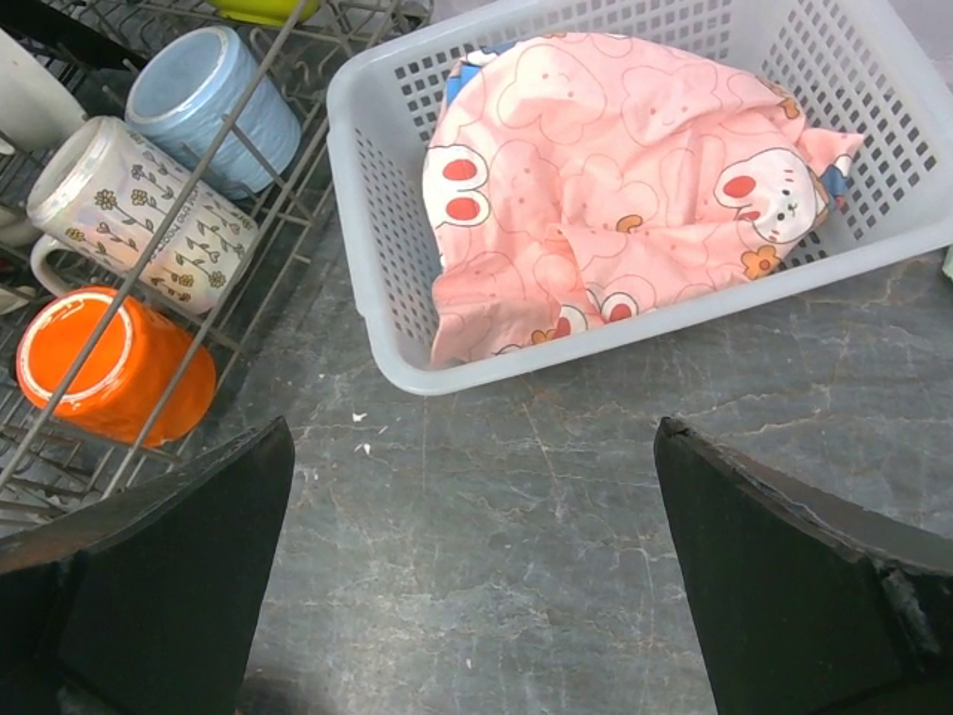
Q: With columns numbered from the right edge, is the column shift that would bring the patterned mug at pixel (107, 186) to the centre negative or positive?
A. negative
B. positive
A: A.
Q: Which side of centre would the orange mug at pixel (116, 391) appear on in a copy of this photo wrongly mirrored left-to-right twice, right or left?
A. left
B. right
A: A.
